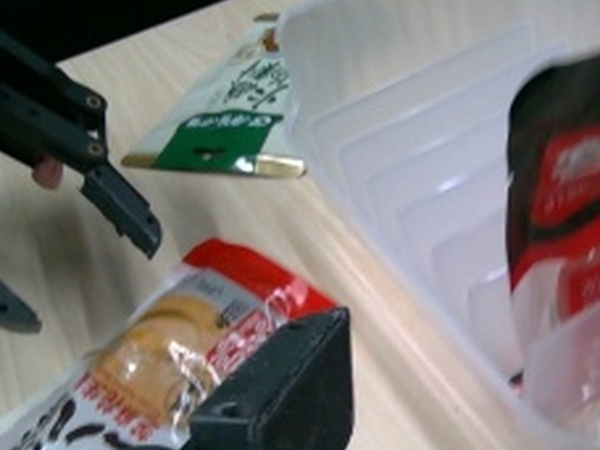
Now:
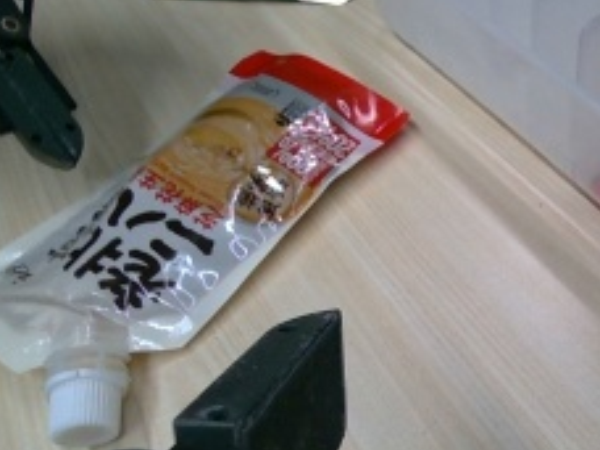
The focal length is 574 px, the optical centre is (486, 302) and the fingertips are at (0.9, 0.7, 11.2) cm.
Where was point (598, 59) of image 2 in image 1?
[486, 318]
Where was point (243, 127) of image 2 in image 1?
[184, 330]
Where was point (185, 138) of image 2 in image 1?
[129, 342]
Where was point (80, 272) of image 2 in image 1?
out of view
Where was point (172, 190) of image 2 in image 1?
[113, 399]
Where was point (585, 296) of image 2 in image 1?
out of view
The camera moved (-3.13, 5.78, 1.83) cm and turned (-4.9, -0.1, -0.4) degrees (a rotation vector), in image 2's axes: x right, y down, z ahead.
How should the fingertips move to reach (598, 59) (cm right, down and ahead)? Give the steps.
Match in image 1: (486, 318)
Lens distortion: small
Corrected for the turn = (486, 318) rotated by (4.9, 0.1, 0.4) degrees = (487, 269)
Disparity in y = 269 - 59 = 210 px
Pixels from centre = 269 - 302 = -33 px
Depth = (focal length * move down - pixels from centre * move ahead) / disparity = (574 * 5.78 - (-33) * 1.83) / 210 = (3317.72 - (-60.39)) / 210 = 3378.11 / 210 = 16.1 cm
Right of the camera = (x - centre x) * depth / focal length = (598 - 486) * 16.1 / 574 = 3.1 cm
Down from the camera = (y - centre y) * depth / focal length = (59 - 302) * 16.1 / 574 = -6.8 cm
From the fingertips = (right, down, depth) - fingertips = (3.1, -6.8, 16.1) - (0.9, 0.7, 11.2) = (2.2, -7.5, 4.9) cm
Is that point where the fingertips would close? no
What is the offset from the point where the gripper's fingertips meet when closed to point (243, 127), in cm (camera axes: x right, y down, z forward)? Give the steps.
Match in image 1: (184, 330)
Lens distortion: small
Corrected for the turn = (184, 330) rotated by (4.9, 0.1, 0.4) degrees = (185, 279)
Disparity in y = 279 - 127 = 152 px
Pixels from centre = 279 - 302 = -23 px
Depth = (focal length * move down - pixels from centre * move ahead) / disparity = (574 * 5.78 - (-23) * 1.83) / 152 = (3317.72 - (-42.09)) / 152 = 3359.81 / 152 = 22.1 cm
Right of the camera = (x - centre x) * depth / focal length = (243 - 486) * 22.1 / 574 = -9.4 cm
Down from the camera = (y - centre y) * depth / focal length = (127 - 302) * 22.1 / 574 = -6.7 cm
From the fingertips = (right, down, depth) - fingertips = (-9.4, -6.7, 22.1) - (0.9, 0.7, 11.2) = (-10.3, -7.4, 10.9) cm
Is that point where the fingertips would close? no
